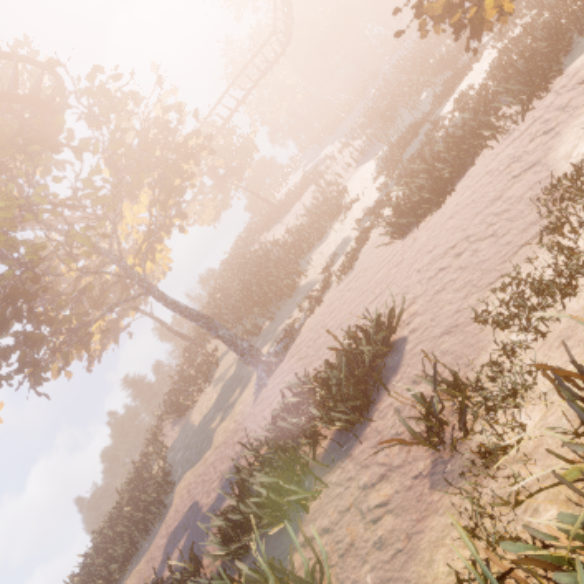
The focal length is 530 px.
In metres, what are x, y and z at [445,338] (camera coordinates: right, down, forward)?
(2.84, 0.86, 10.21)

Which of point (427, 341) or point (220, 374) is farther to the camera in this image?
point (220, 374)

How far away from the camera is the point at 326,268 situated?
2520cm

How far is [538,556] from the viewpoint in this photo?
4.48 meters

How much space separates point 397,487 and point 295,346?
1323cm

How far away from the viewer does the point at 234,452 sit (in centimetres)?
1875

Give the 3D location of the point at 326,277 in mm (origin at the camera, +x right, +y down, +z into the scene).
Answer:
(1452, -656, 23383)

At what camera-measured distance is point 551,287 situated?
8363 mm

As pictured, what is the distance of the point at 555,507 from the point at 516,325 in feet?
10.9

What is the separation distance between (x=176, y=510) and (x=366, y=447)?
45.4 feet

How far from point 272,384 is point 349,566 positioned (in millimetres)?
13005

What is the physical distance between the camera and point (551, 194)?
1095cm

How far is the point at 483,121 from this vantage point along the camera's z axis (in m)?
16.6

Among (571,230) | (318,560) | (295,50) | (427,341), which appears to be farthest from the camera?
(295,50)

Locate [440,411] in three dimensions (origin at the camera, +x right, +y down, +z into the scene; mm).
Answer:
(2280, 1847, 8469)

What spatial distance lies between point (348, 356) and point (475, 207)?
5.07 meters

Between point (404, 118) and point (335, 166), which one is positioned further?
point (335, 166)

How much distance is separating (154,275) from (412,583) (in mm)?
33457

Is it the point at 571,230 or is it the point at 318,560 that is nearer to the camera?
the point at 318,560

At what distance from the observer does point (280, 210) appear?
149 ft

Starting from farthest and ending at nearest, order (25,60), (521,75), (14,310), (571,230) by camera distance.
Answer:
1. (14,310)
2. (25,60)
3. (521,75)
4. (571,230)

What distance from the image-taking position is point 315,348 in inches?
720

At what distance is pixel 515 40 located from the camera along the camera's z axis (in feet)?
68.7
